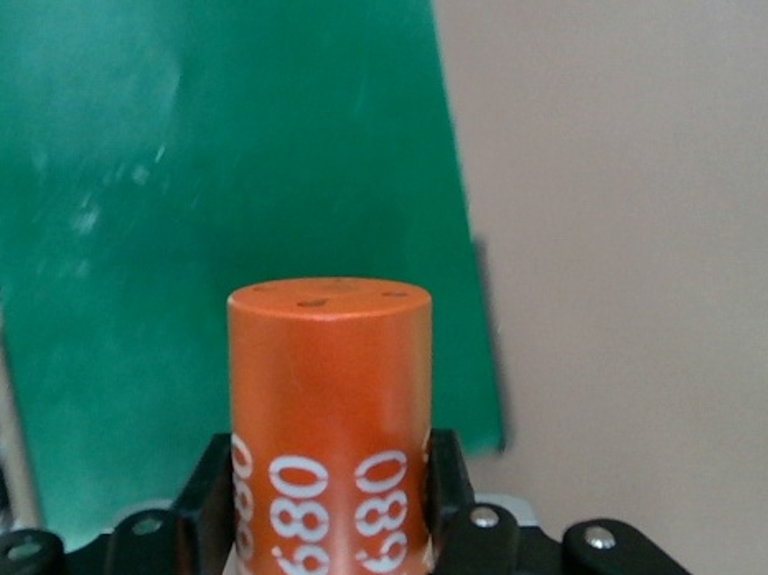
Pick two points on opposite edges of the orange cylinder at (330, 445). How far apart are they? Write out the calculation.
Real size ≈ 4.1 cm
Opposite edges: (233, 445), (427, 445)
Size in pixels = 427 - 233 = 194 px
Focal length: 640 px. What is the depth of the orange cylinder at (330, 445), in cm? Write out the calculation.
Distance from the camera = focal length · real size / size in pixels = 640 · 4.1 / 194 = 13.5 cm
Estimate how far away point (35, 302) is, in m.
0.189
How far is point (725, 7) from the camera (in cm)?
33.3
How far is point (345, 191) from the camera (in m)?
0.211
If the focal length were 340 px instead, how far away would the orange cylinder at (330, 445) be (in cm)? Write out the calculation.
Distance from the camera = focal length · real size / size in pixels = 340 · 4.1 / 194 = 7.2 cm
